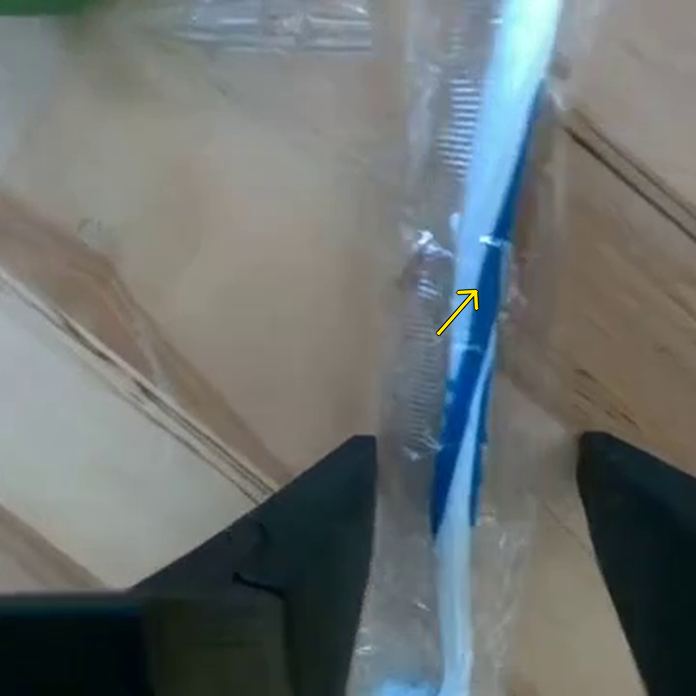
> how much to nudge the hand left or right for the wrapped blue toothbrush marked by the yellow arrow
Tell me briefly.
Approximately 0.3 centimetres to the left.
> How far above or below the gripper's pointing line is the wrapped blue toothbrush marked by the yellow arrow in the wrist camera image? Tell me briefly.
2.9 centimetres up in the tool frame.
